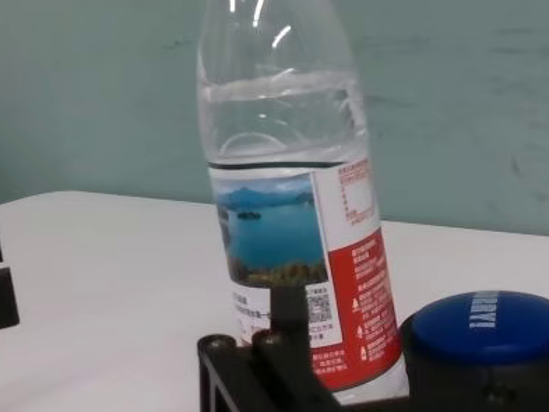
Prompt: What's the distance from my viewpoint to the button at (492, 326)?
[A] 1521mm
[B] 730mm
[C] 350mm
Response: [C]

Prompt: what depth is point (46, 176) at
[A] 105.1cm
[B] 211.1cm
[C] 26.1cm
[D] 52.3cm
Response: [A]

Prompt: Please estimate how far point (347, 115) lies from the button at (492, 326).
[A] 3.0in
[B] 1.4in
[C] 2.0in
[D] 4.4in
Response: [D]

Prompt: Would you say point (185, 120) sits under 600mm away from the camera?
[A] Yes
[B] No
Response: [B]

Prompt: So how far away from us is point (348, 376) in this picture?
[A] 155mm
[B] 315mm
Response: [B]

